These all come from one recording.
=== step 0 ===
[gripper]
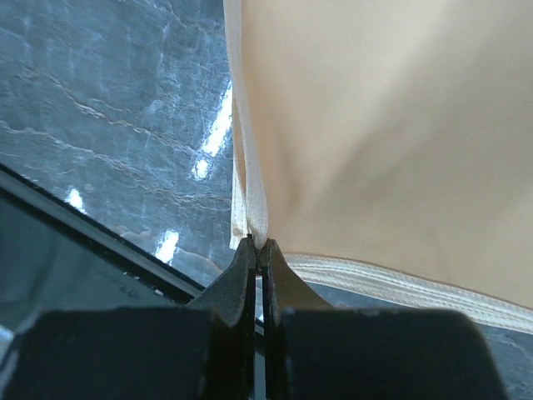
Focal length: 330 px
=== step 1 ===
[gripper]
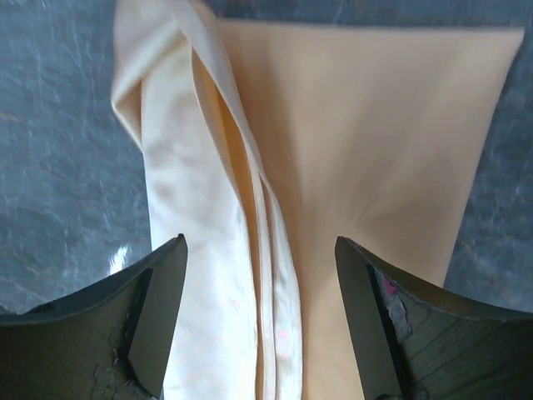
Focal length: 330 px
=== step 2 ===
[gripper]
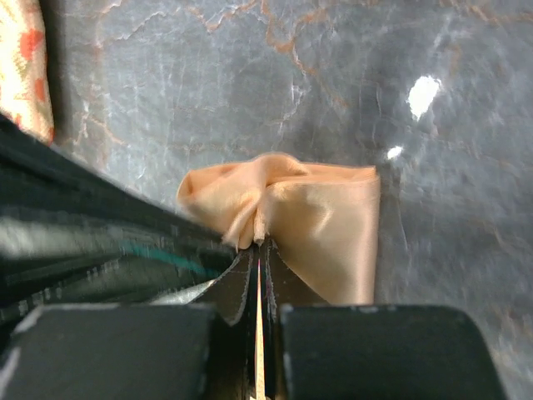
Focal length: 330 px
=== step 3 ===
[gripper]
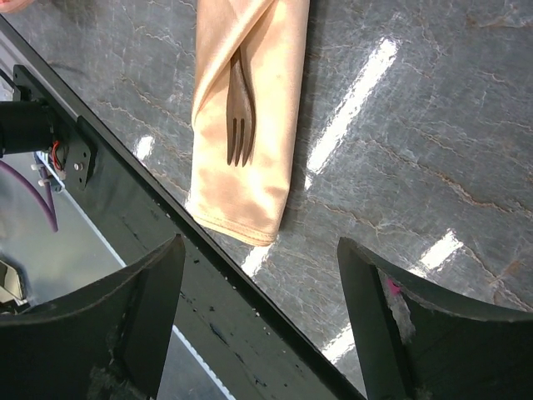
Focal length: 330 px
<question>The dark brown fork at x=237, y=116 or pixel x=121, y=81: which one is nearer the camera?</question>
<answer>The dark brown fork at x=237, y=116</answer>
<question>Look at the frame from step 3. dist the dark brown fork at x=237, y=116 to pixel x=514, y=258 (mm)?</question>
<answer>189 millimeters</answer>
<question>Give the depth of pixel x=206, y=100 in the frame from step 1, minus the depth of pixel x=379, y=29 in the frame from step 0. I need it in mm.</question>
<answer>24 millimeters</answer>
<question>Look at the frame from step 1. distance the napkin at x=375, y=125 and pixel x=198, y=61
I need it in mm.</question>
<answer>84 millimeters</answer>
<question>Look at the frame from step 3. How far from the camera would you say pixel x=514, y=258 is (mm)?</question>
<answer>172 millimeters</answer>
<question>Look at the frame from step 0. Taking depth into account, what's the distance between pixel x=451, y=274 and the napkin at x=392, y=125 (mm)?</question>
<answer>80 millimeters</answer>
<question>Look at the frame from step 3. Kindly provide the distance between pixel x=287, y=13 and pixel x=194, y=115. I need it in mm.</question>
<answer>100 millimeters</answer>
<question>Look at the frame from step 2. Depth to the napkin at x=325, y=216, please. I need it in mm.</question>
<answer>123 millimeters</answer>
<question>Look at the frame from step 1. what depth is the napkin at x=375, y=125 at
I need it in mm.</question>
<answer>147 millimeters</answer>
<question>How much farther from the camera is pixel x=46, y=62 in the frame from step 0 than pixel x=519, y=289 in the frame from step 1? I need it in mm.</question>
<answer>24 millimeters</answer>
